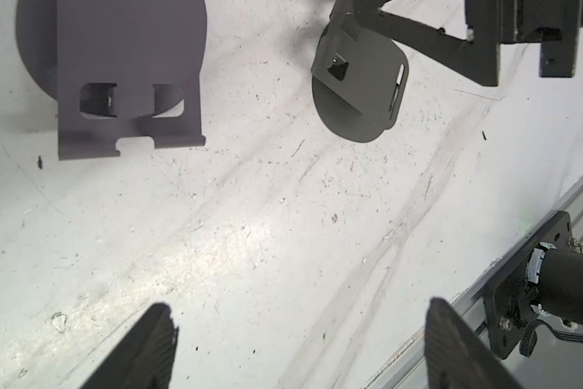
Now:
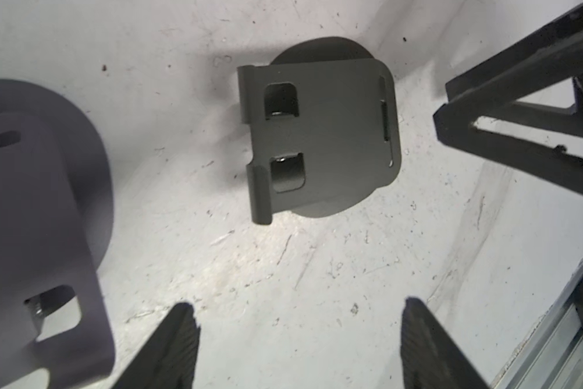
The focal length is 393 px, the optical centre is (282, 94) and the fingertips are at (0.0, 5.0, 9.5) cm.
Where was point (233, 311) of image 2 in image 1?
[257, 177]
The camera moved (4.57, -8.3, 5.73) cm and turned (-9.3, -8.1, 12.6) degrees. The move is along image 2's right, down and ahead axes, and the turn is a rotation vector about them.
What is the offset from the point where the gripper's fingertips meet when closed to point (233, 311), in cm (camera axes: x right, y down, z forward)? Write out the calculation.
Same point in image 1: (257, 177)
Lens distortion: small
With the camera's turn undone = (257, 177) rotated by (9.3, 8.1, -12.6) degrees = (324, 110)
Parallax in y = 110 - 311 = -201 px
Pixels from centre = 110 - 94 = 16 px
Depth = (focal length · move down - pixels from centre · move ahead) / parallax = (393 · (-8.3) - 16 · 5.73) / (-201) = (-3261.9 - 91.68) / (-201) = -3353.58 / (-201) = 16.7 cm
Right of the camera ≈ -2.1 cm
Down from the camera ≈ 8.6 cm
From the fingertips = (right, down, depth) - fingertips = (-2.1, 8.6, 16.7) - (0.0, 5.0, 9.5) = (-2.1, 3.6, 7.2) cm
Between the fingers? no
